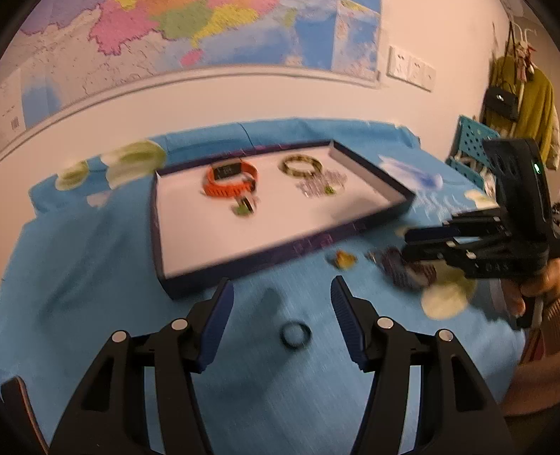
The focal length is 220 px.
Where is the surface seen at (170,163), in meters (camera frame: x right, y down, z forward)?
(-0.192, -0.111, 0.336)

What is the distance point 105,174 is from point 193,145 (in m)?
0.172

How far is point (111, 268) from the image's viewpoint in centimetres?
16.3

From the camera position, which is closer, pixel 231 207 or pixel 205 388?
pixel 205 388

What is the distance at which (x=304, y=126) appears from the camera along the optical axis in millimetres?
406

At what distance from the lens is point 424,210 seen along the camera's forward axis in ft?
0.897

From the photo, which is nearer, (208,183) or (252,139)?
(208,183)

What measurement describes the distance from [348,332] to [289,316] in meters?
0.077

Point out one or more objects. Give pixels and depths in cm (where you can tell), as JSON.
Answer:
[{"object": "dark blue tray", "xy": [279, 253], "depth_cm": 17.5}, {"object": "dark ring", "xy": [295, 334]}, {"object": "blue crate", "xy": [471, 146]}]

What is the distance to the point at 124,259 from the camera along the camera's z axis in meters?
0.174

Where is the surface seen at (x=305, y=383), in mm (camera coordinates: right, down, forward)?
(16, 103, 116)

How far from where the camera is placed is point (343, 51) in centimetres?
33.6

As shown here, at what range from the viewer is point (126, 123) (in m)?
0.273

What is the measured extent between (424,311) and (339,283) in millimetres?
122

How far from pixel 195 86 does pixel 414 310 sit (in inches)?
16.92

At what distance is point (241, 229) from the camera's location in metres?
0.220

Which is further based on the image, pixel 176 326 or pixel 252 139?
pixel 252 139

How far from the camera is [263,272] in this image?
0.600 feet
